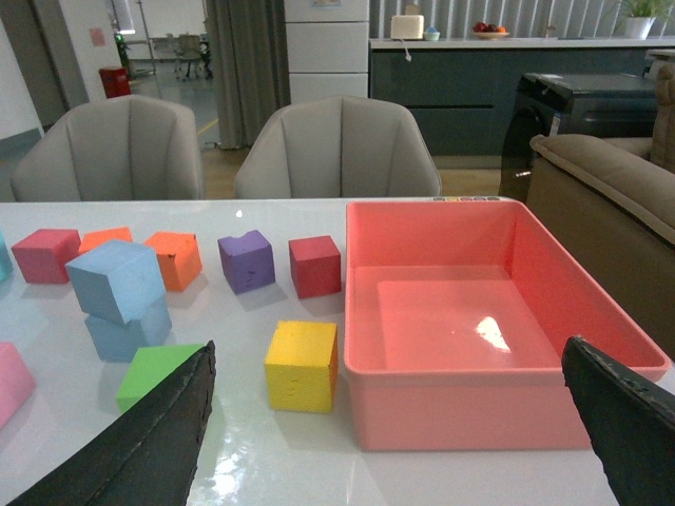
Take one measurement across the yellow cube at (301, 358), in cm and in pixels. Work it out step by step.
Physical size ≈ 8.8 cm
Edges: (297, 412), (304, 320)
Size in the image = √((304 − 297)² + (412 − 320)²) = 92 px
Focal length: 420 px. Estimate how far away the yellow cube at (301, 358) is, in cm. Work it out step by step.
Depth = focal length × physical size ÷ size in the image = 420 × 8.8 ÷ 92 = 40.2 cm
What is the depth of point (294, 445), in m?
0.379
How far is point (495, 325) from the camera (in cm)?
51.6
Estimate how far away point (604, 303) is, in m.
0.385
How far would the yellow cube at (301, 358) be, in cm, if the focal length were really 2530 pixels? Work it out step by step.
Depth = focal length × physical size ÷ size in the image = 2530 × 8.8 ÷ 92 = 242.0 cm
